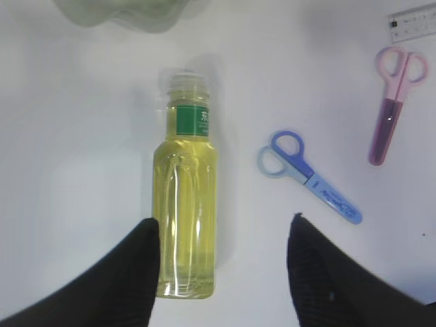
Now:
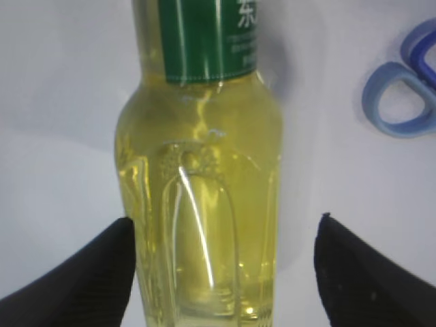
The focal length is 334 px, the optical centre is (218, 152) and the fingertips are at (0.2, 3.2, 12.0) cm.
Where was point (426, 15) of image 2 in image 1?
[276, 128]
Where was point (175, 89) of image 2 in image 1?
[178, 137]
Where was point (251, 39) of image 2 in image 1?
[205, 125]
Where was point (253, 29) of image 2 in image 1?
[206, 122]
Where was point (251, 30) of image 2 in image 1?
[206, 122]
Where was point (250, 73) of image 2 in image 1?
[205, 135]
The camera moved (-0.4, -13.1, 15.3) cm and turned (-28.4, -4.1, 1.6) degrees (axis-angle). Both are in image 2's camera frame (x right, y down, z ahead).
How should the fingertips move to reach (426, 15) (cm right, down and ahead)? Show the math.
Match in image 1: (276, 128)
Lens distortion: small
Corrected for the turn = (276, 128) rotated by (28.4, 4.1, -1.6) degrees = (311, -66)
Shift in x = 311 − 426 = -115 px
Pixels from centre = 311 − 218 = 93 px
Depth = (focal length × move right − pixels from centre × move ahead) / shift = (334 × (-0.4) − 93 × 15.3) / (-115) = (-133.6 − 1422.9) / (-115) = -1556.5 / (-115) = 13.5 cm
Right of the camera = (x − centre x) × depth / focal length = (426 − 218) × 13.5 / 334 = 8.4 cm
Down from the camera = (y − centre y) × depth / focal length = (15 − 152) × 13.5 / 334 = -5.5 cm
From the fingertips = (right, down, depth) − fingertips = (8.4, -5.5, 13.5) − (0.2, 3.2, 12.0) = (8.2, -8.7, 1.5) cm
Between the fingers? no
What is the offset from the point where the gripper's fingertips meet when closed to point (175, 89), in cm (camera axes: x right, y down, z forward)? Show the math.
Match in image 1: (178, 137)
Lens distortion: small
Corrected for the turn = (178, 137) rotated by (28.4, 4.1, -1.6) degrees = (195, -47)
Shift in y = -47 − 89 = -136 px
Pixels from centre = -47 − 152 = -199 px
Depth = (focal length × move down − pixels from centre × move ahead) / shift = (334 × (-13.1) − (-199) × 15.3) / (-136) = (-4375.4 − (-3044.7)) / (-136) = -1330.7 / (-136) = 9.8 cm
Right of the camera = (x − centre x) × depth / focal length = (175 − 218) × 9.8 / 334 = -1.3 cm
Down from the camera = (y − centre y) × depth / focal length = (89 − 152) × 9.8 / 334 = -1.8 cm
From the fingertips = (right, down, depth) − fingertips = (-1.3, -1.8, 9.8) − (0.2, 3.2, 12.0) = (-1.5, -5.0, -2.2) cm
Between the fingers? no
